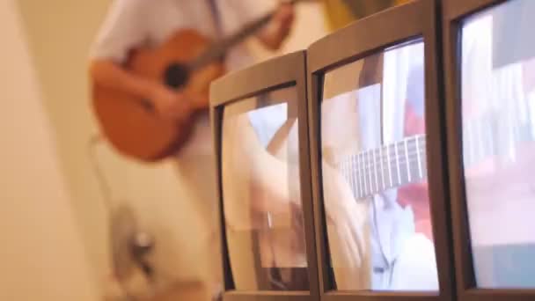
Could you work out the distance between the guitar body located at (140, 113) and the screen displaying guitar located at (379, 172)?
Answer:
Best guess: 1.5 m.
What's nearer the camera in this picture, the guitar body or the screen displaying guitar located at (379, 172)?
Answer:
The screen displaying guitar is nearer the lens.
